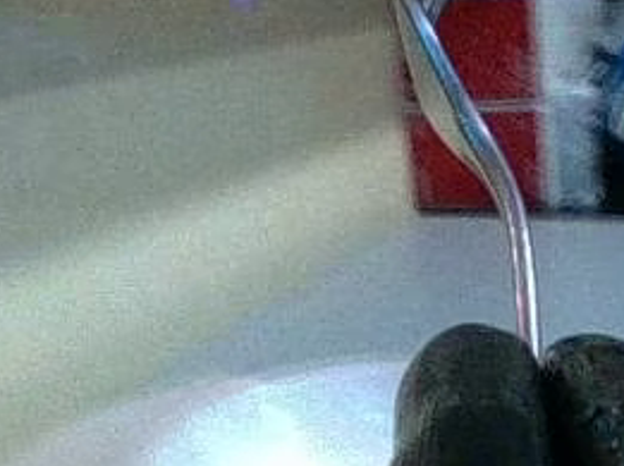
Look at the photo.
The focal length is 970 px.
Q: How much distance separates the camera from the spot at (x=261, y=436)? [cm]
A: 40.0cm.
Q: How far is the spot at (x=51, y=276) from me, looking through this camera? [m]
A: 0.619m.
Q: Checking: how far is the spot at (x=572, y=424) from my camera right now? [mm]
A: 77mm.
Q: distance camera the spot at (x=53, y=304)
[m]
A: 0.619m.
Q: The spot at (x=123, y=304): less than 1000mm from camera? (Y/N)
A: Y.
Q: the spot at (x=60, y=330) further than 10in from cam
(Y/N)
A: Y.
